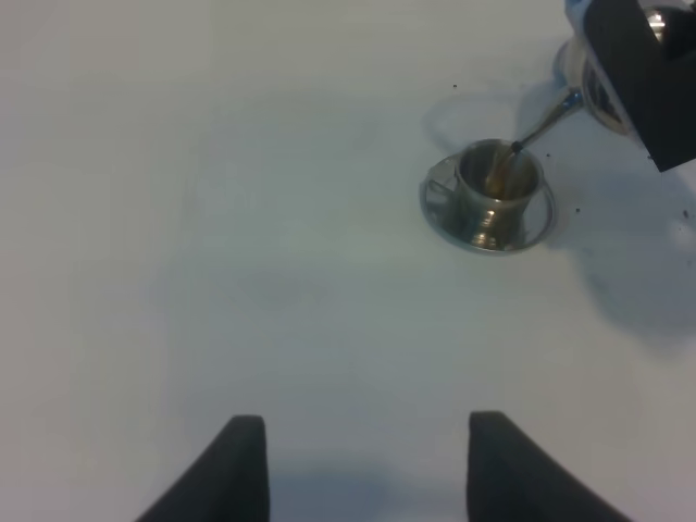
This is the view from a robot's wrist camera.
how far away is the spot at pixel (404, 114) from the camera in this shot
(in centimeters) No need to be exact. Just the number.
47
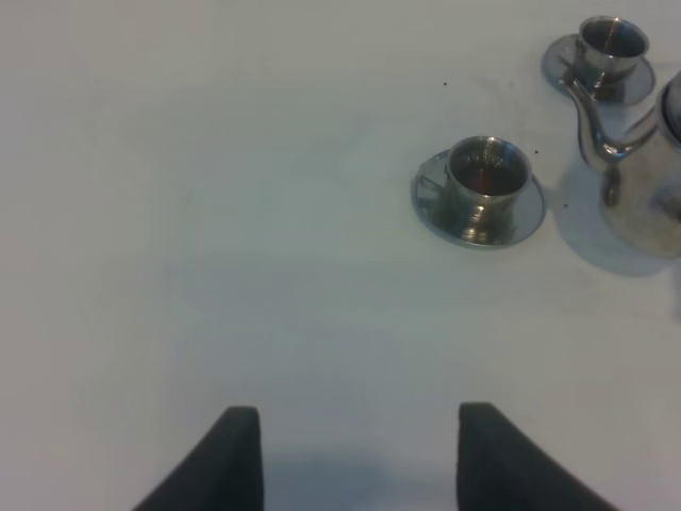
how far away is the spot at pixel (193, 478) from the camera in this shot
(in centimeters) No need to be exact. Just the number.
9
